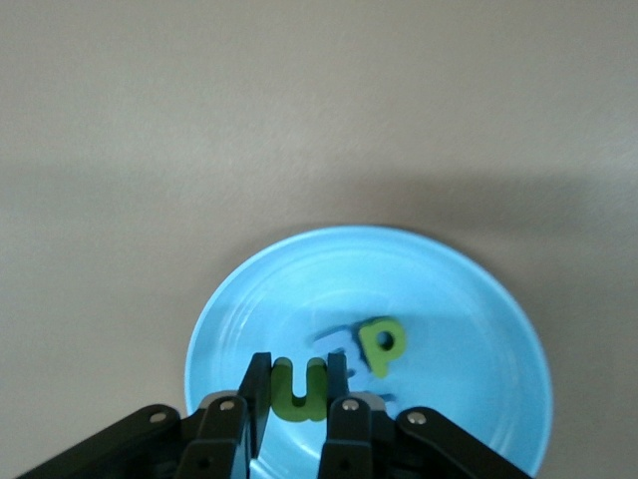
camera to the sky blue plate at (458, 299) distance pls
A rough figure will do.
It's 21 cm away.
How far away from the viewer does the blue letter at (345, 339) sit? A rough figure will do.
Roughly 22 cm.
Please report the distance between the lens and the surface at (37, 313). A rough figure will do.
The depth is 26 cm.
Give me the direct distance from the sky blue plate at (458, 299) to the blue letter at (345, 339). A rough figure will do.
Straight line: 7 cm.
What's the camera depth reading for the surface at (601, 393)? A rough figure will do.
It's about 22 cm away.
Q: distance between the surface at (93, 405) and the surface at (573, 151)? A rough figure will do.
Looks like 34 cm.
